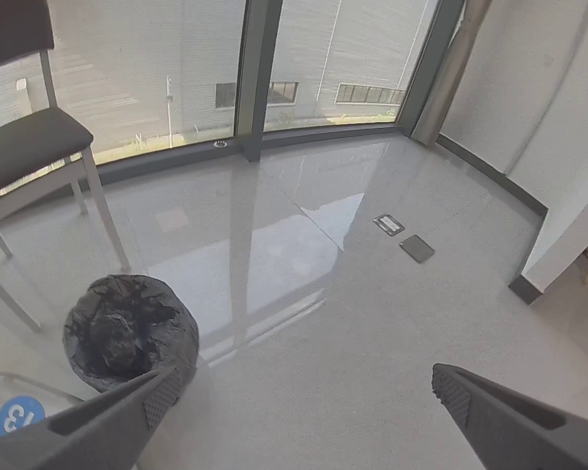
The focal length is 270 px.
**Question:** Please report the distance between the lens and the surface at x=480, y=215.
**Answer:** 1.375 m, roughly.

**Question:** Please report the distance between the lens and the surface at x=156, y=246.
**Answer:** 0.837 m, roughly.

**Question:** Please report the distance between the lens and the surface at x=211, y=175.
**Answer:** 1.171 m, roughly.

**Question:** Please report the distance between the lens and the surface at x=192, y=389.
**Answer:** 0.552 m, roughly.

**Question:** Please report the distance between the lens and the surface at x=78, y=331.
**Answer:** 0.382 m, roughly.

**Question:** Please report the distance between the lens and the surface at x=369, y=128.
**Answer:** 1.848 m, roughly.

